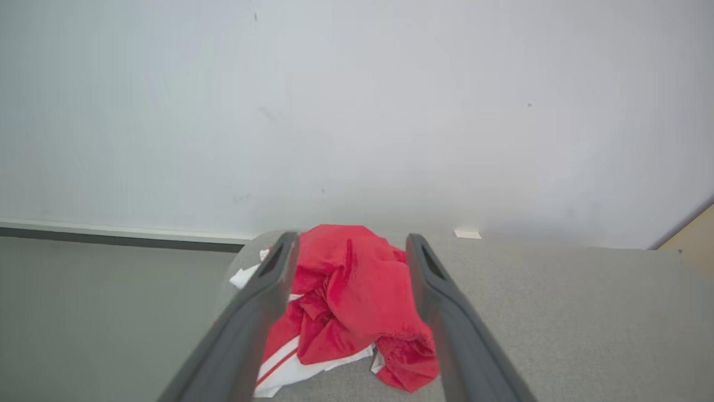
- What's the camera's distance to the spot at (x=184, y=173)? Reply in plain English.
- Close to 59.8 centimeters.
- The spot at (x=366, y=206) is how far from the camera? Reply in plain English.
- Looks like 64.8 centimeters.
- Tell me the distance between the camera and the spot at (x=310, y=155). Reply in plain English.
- Roughly 56.7 centimeters.
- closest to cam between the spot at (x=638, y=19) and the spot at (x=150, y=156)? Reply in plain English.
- It's the spot at (x=638, y=19).
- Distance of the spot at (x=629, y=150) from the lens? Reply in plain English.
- 52.7 centimeters from the camera.
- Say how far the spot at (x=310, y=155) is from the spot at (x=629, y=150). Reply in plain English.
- Just about 65.3 centimeters.
